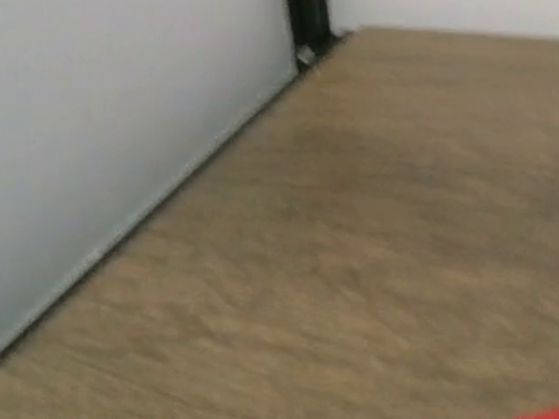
[request] Find the depth of point (x=225, y=407). Answer in centimetres. Round it.
[reply] That's 27 cm.
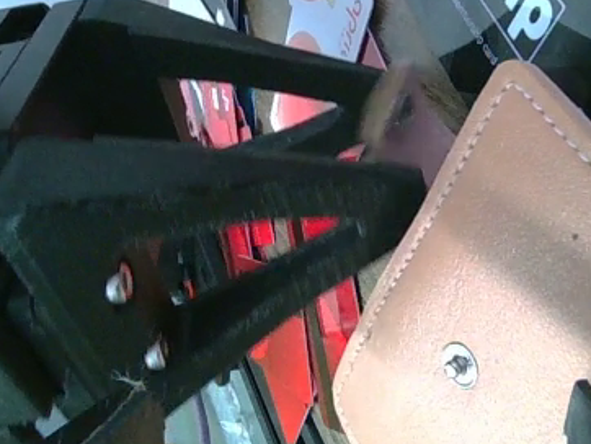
[request] Find the depth of the card holder at (x=539, y=293). Answer in centimetres. Round it.
[reply] That's 10 cm.
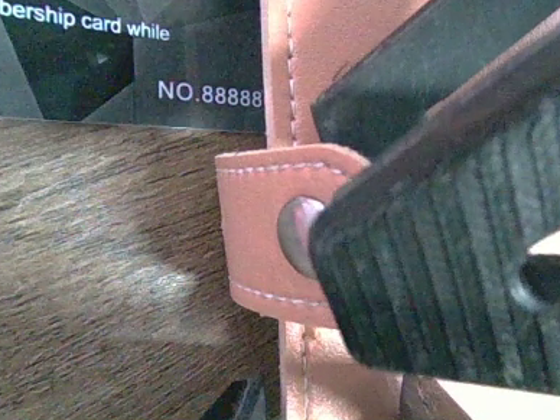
[request] Find the depth of point (x=3, y=132). Answer in centimetres. Round it.
[reply] That's 8 cm.
